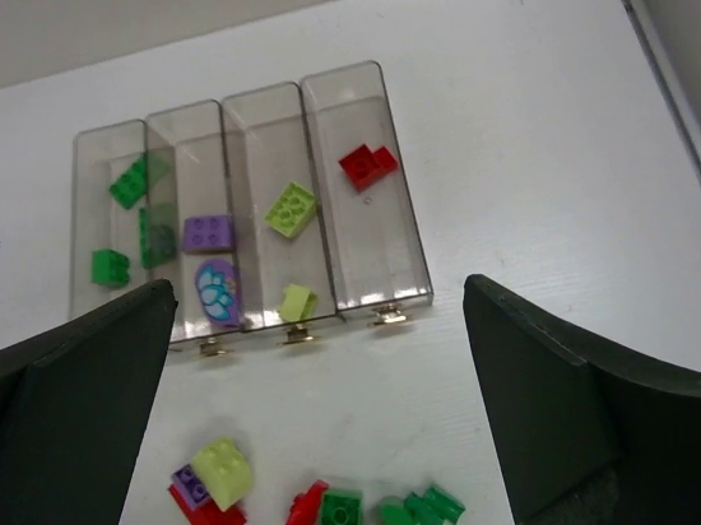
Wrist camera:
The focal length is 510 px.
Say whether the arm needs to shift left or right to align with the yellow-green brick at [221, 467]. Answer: left
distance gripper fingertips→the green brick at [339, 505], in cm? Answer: 32.6 centimetres
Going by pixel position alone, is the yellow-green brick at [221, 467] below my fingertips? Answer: yes
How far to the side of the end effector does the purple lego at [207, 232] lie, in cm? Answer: 11.7 centimetres to the left
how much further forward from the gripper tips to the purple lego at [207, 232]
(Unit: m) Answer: 0.224 metres
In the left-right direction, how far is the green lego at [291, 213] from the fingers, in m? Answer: 0.035 metres to the left
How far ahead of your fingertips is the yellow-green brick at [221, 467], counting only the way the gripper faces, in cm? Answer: 2.5 centimetres
